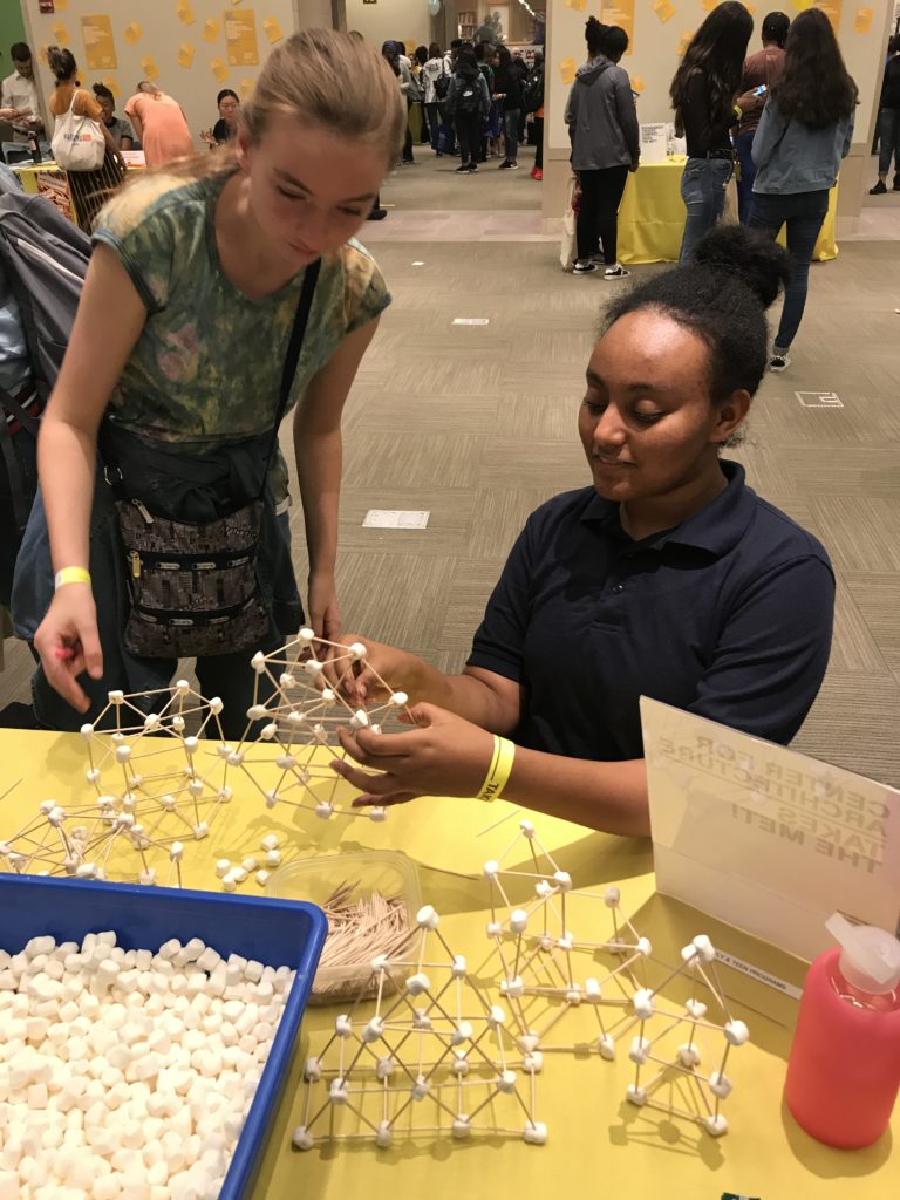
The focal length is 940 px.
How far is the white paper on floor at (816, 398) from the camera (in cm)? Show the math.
Endpoints: (797, 400), (840, 400)
Real span: about 20.3 cm
Span in the image = 840 - 797 = 43 px
Distance from the camera = focal length * real span / span in the image = 940 * 20.3 / 43 = 443.8 cm
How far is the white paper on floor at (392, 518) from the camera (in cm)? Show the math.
Endpoints: (363, 519), (428, 521)
Real span: about 23.9 cm
Span in the image = sqrt((428 - 363)^2 + (521 - 519)^2) = 65 px
Distance from the camera = focal length * real span / span in the image = 940 * 23.9 / 65 = 345.6 cm
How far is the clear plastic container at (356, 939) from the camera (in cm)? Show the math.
Endpoints: (264, 891), (420, 891)
Real span: about 16.3 cm
Span in the image = 420 - 264 = 156 px
Distance from the camera = focal length * real span / span in the image = 940 * 16.3 / 156 = 98.2 cm
